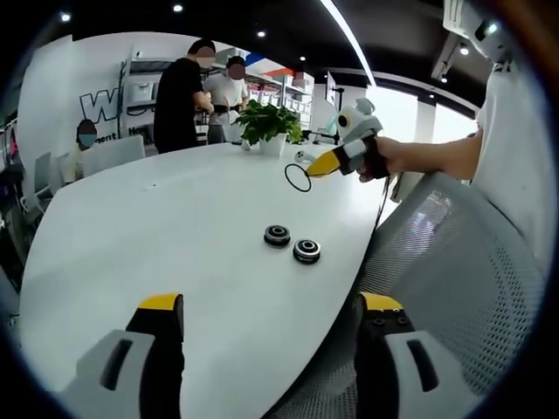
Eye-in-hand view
Find which of point 307,56 and point 333,297 lies farther from the camera. Point 307,56
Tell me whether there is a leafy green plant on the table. Yes, there is.
What's the camera's distance to point 278,54? Measure in metres. 3.18 meters
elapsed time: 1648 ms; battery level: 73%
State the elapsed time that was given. The elapsed time is 1648 ms.
Depth order question: does the wheels at 277,236 come after point 370,68 going away from the camera? Write 1 for yes and 0 for no. 0
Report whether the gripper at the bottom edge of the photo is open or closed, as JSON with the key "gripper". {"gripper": "open"}
Find the distance between point 279,85 and the camera. Measure in metres. 3.26 meters
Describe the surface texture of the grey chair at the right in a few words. Mesh with small perforations
